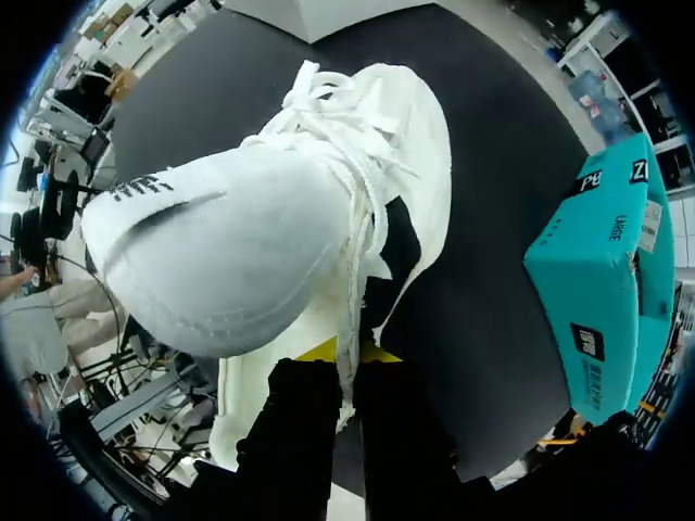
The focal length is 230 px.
depth of the spot at (273,113)

0.23m.

The spot at (538,250): more than 0.1m from the lens or not?

Yes.

Quick one: depth of the spot at (496,96)?

0.22m.

Estimate, in the real 3D scene, the distance from the spot at (538,250) to the spot at (482,258).

0.07m.

Estimate how far from the lens the spot at (449,75) is.

0.22m.

Checking: how far is the spot at (482,258) from my camera right now?

0.22m.

